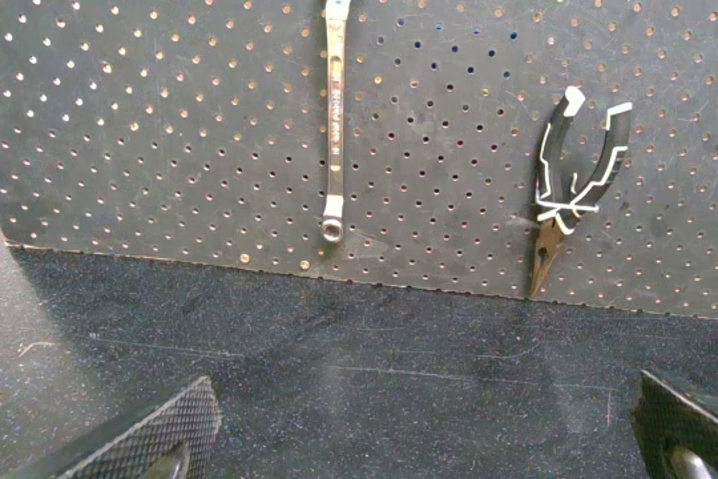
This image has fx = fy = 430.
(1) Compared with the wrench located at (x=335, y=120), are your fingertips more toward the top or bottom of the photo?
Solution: Bottom.
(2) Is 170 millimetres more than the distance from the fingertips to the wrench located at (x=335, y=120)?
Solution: No.
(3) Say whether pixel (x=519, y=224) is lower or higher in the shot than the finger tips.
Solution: Higher.
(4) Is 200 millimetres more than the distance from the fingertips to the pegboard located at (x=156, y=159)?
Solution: No.
